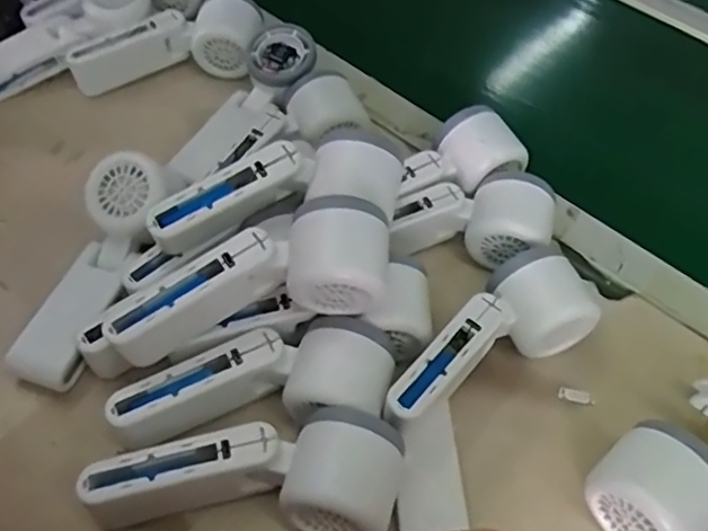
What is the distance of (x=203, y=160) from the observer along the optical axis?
482mm

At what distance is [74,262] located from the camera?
0.41m

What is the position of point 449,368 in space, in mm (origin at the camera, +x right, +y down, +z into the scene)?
(55, 58, 375)

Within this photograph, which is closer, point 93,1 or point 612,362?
point 612,362

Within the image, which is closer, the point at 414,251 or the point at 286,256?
the point at 286,256

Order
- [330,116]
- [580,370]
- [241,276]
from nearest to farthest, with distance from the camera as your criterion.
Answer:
[241,276], [580,370], [330,116]

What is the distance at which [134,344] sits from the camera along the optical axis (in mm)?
350

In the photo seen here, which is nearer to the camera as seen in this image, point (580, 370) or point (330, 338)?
point (330, 338)

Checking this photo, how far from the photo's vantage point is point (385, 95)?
56.4cm

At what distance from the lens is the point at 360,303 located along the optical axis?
1.223 ft

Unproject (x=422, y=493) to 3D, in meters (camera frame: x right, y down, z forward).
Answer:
(0.038, 0.126, 0.367)

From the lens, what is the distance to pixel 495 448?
398 mm

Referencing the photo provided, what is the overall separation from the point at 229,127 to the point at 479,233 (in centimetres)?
20.9

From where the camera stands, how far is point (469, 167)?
0.47 meters

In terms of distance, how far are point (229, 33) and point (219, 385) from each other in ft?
0.99

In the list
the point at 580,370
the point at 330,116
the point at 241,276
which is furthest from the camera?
the point at 330,116

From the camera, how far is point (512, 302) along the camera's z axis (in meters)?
0.42

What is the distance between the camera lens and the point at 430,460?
1.249 feet

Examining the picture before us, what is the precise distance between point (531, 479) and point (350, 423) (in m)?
0.12

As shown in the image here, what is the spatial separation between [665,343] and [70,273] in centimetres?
40.1

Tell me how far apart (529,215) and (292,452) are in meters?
0.22

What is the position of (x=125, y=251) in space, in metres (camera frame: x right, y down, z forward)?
(-0.149, -0.009, 0.420)

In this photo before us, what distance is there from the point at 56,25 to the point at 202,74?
0.395 ft
